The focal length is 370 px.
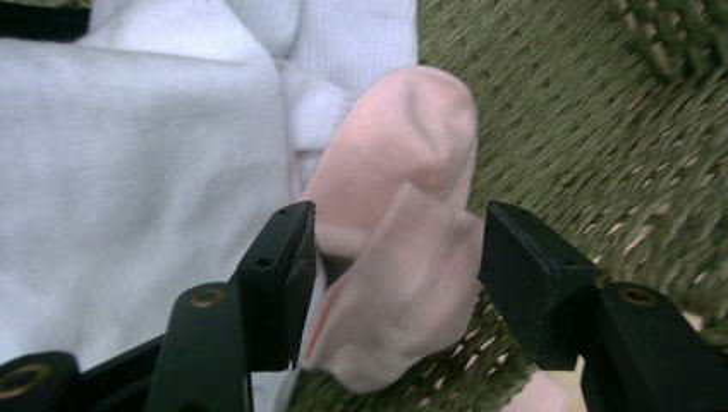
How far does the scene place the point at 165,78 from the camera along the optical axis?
92 millimetres

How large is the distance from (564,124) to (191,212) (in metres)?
0.180

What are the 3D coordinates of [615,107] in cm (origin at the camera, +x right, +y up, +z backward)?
(13.5, 5.3, -19.9)

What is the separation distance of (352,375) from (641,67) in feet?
0.720

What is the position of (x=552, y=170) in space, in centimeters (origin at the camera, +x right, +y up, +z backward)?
(9.6, 1.8, -18.9)

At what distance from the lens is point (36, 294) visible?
85 mm

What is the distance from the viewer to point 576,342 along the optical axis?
0.235 feet

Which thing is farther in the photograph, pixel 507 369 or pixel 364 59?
pixel 364 59

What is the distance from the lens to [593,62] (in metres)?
0.195

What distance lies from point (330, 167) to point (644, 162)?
0.434ft

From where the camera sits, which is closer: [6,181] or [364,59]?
[6,181]

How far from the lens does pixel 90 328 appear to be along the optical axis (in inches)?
3.58

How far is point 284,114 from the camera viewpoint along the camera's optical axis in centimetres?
11.6

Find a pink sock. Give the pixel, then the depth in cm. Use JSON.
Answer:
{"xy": [404, 232], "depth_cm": 10.4}

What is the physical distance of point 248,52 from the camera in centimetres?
10.7

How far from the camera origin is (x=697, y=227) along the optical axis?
106mm

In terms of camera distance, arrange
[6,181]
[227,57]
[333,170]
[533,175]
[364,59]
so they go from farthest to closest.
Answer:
[533,175], [364,59], [333,170], [227,57], [6,181]
